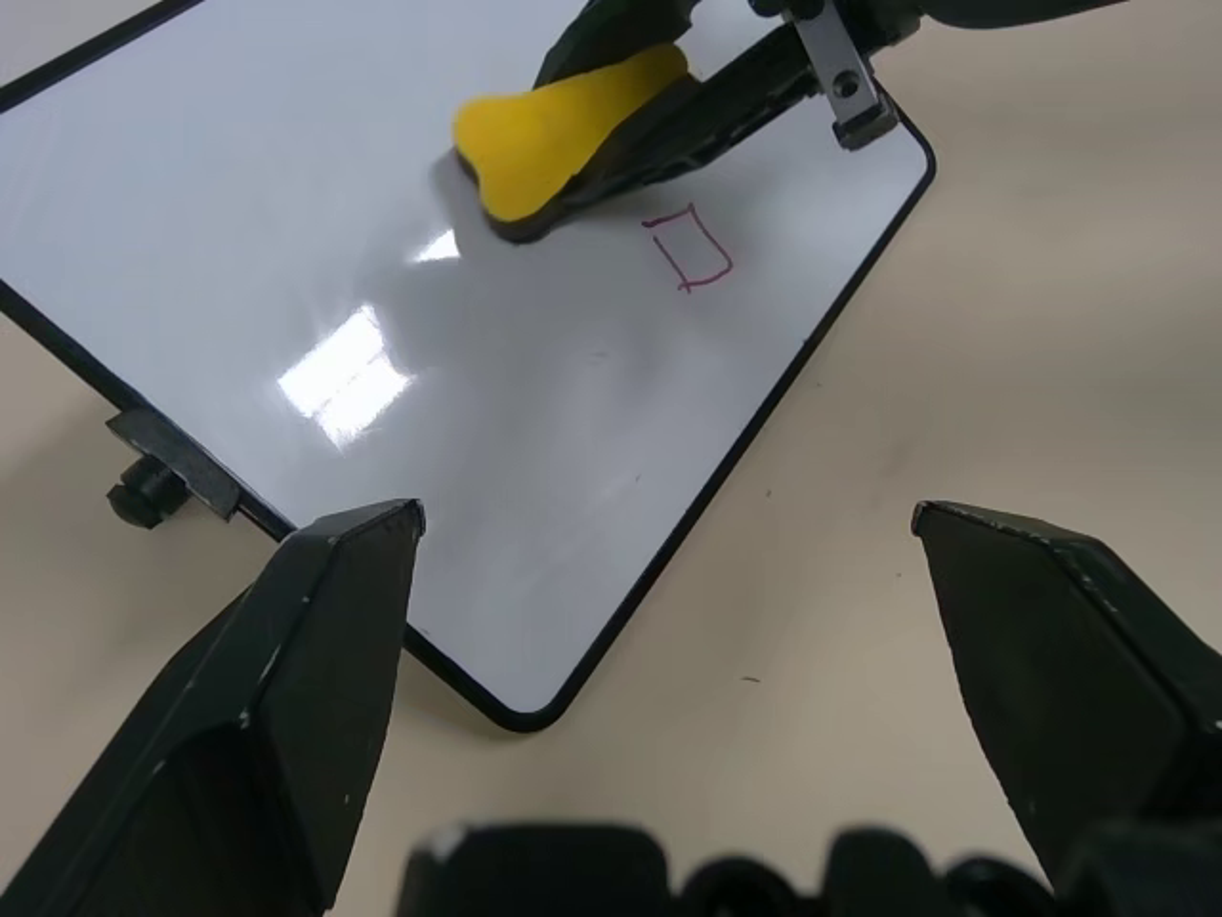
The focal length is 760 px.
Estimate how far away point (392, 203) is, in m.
0.20
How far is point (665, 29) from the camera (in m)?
0.19
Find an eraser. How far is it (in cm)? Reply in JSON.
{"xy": [566, 144], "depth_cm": 19.4}
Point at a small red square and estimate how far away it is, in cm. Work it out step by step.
Location: (688, 247)
Opposite edges: (671, 214), (711, 284)
Span in pixels = √((711 − 671)² + (284 − 214)²) = 81 px
Actual span ≈ 2.5 cm
Depth = focal length × actual span ÷ span in pixels = 760 × 2.5 ÷ 81 = 23.5 cm
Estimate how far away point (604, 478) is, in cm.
20.8
